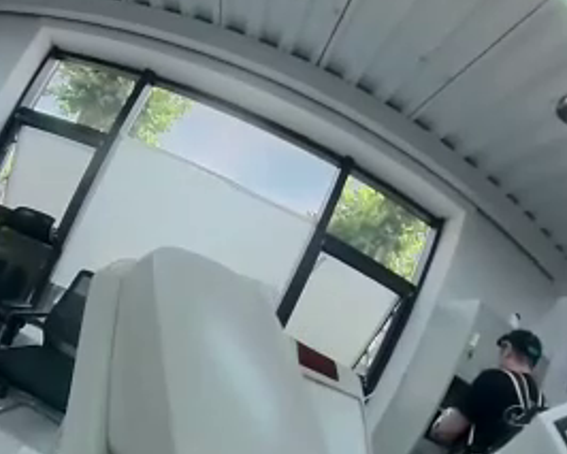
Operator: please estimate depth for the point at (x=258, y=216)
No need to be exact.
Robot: 8 feet
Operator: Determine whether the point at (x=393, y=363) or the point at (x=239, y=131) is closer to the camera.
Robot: the point at (x=393, y=363)
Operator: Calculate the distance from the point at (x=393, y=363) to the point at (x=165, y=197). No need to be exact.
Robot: 7 feet
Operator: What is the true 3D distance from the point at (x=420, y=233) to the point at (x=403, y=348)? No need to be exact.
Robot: 3 feet
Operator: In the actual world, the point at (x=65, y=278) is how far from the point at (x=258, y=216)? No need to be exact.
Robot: 5 feet
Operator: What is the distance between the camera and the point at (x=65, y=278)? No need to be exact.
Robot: 6 feet
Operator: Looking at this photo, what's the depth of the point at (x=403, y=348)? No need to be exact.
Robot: 7 feet
